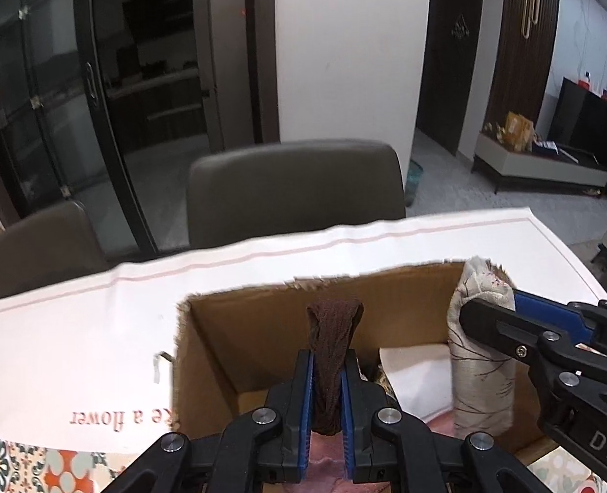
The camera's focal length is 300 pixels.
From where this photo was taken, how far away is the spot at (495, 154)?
about 1.910 metres

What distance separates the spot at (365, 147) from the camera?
about 0.494 metres

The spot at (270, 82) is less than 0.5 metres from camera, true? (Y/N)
N

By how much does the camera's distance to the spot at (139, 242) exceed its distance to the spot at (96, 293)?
about 1.063 metres

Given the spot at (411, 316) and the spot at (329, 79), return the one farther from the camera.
the spot at (329, 79)

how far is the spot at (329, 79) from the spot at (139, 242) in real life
about 1.226 metres

